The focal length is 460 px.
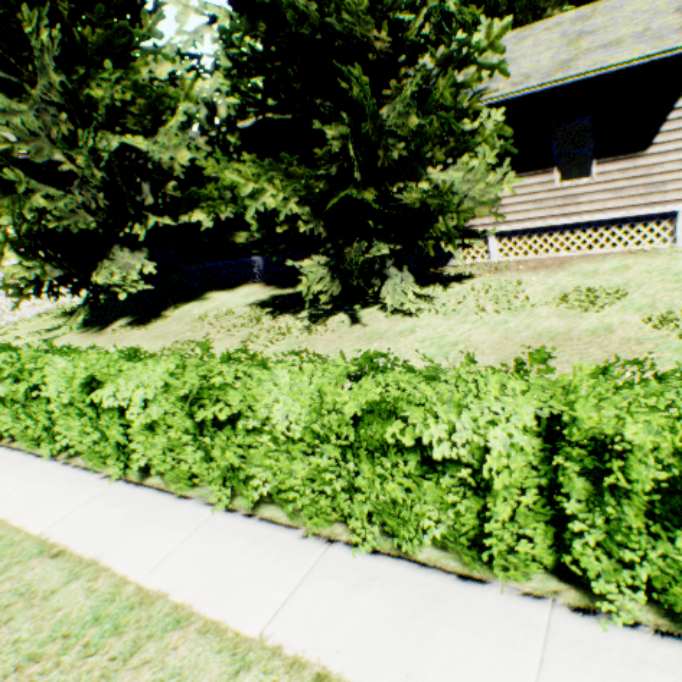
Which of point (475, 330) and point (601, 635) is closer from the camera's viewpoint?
point (601, 635)

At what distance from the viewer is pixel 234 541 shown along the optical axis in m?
5.20

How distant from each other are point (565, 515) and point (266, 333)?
33.0 ft

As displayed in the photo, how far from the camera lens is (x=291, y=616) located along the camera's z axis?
407 cm

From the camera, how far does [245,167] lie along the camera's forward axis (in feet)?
33.0

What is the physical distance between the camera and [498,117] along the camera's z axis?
11363 millimetres

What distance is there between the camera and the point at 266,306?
51.2 ft

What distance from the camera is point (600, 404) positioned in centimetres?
278

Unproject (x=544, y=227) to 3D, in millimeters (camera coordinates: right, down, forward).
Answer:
(5991, -3323, 13100)

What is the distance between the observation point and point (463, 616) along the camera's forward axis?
3592mm

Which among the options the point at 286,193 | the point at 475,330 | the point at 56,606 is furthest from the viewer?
the point at 286,193

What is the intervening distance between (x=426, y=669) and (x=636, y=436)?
7.56 feet

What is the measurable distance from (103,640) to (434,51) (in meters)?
19.0

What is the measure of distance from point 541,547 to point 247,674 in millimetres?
2571

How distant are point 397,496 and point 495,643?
1.33m

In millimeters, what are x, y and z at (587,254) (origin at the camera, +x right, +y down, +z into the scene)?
(7100, -2470, 12667)

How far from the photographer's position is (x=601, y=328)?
805cm

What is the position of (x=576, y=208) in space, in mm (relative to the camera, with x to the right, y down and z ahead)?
(6573, -3681, 12375)

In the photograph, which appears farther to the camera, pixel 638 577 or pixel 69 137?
pixel 69 137

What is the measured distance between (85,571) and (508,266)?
12239mm

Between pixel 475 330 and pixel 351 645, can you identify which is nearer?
pixel 351 645

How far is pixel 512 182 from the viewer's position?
1005cm

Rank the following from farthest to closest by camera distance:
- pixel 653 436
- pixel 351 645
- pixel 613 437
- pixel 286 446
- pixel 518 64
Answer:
pixel 518 64 → pixel 286 446 → pixel 351 645 → pixel 613 437 → pixel 653 436
